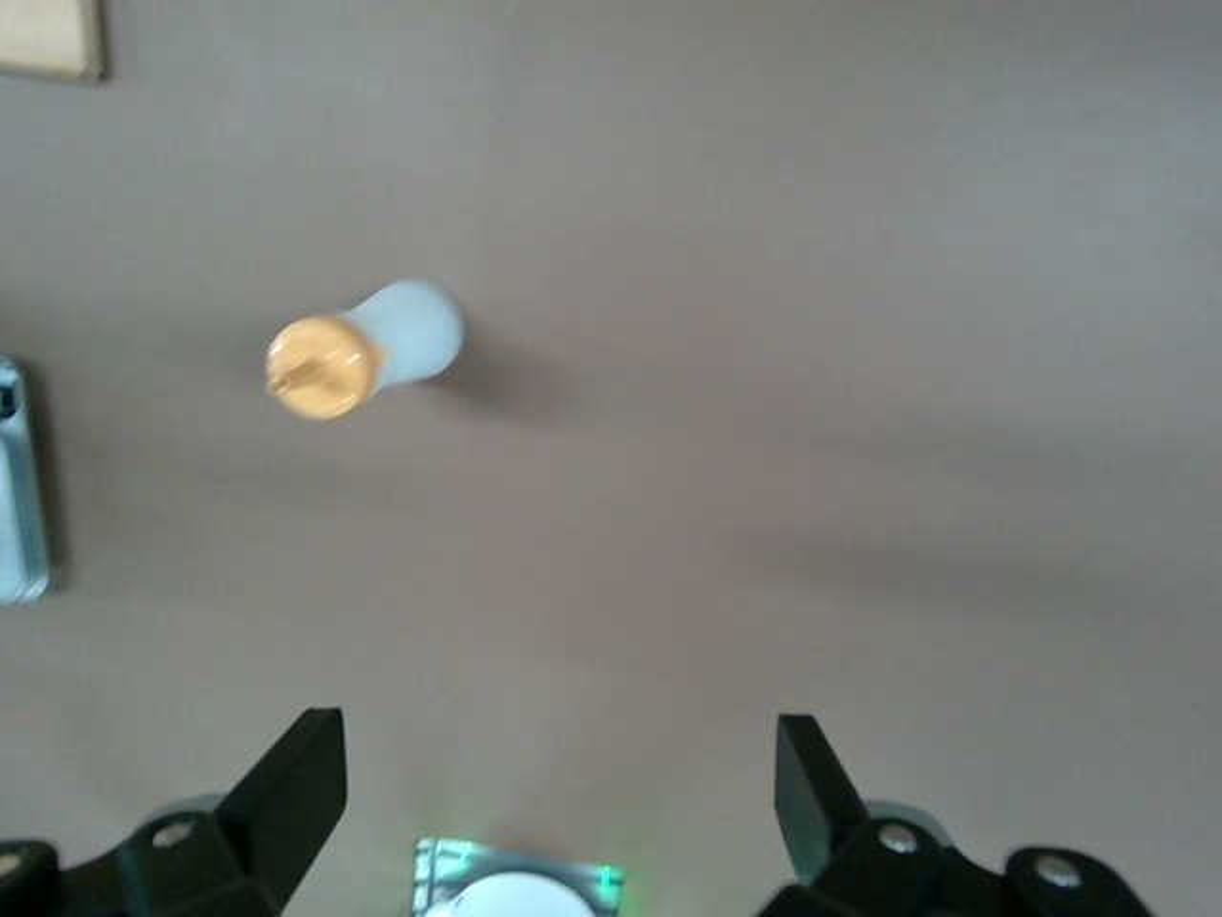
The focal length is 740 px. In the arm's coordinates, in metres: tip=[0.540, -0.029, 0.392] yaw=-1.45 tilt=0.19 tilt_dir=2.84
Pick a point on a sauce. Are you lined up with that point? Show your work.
Sauce: pixel (363, 352)
Where the gripper would land: (635, 390)
Gap right in the picture ≈ -0.135 m
Gap up in the picture ≈ 0.051 m
Picture right, in the arm's axes = (cos(yaw), sin(yaw)) = (cos(-1.45), sin(-1.45)) = (0.121, -0.993)
Picture up, in the arm's axes = (-sin(yaw), cos(yaw)) = (0.993, 0.121)
Move = gap right · picture right + gap up · picture up = -0.135 · (0.121, -0.993) + 0.051 · (0.993, 0.121) = (0.034, 0.140) m
Target = tip + move = (0.540, -0.029) + (0.034, 0.140) = (0.574, 0.111) m
Distance to move = √(0.034² + 0.140²) = 0.144 m
Lined up (within 0.02 m)? 0.144 ≥ 0.02, so no
